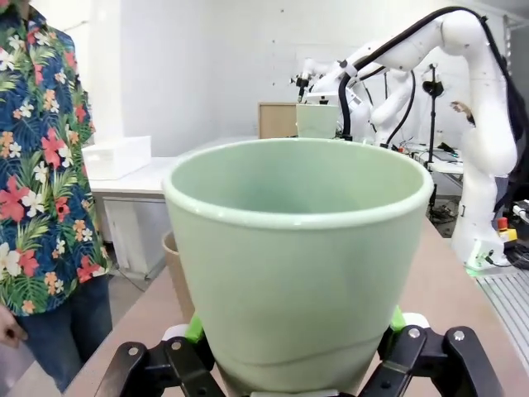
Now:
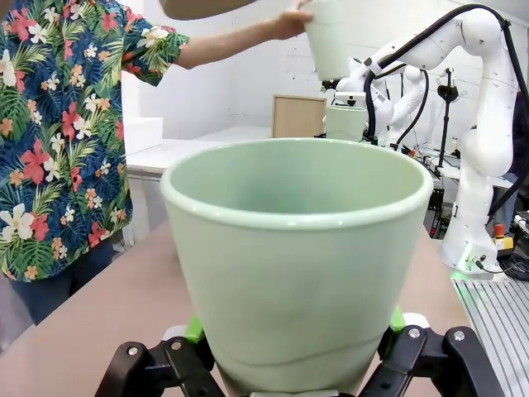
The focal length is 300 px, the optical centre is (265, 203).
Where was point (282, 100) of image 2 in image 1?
[267, 108]
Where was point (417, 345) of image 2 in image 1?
on the gripper
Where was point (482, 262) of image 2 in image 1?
[491, 257]
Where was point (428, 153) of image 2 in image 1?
[416, 149]
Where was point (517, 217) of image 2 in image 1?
[516, 208]
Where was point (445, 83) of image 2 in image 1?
[430, 79]
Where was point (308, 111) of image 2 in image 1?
[294, 117]
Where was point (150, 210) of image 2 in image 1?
[142, 230]
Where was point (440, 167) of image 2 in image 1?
[430, 162]
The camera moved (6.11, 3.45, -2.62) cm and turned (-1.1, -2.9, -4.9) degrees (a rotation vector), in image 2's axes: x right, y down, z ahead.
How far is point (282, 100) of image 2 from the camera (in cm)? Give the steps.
Match in image 1: (267, 108)
Lens distortion: small
With the camera's turn undone = (267, 108) rotated by (1.1, 2.9, 4.9) degrees = (291, 103)
Disparity in x = 291 - 282 = 9 px, too small to triangulate
Estimated depth ≈ 221.3 cm
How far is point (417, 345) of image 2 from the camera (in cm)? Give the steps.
Match in image 1: it moves with the camera, so can't triangulate
Estimated depth ≈ 8.1 cm
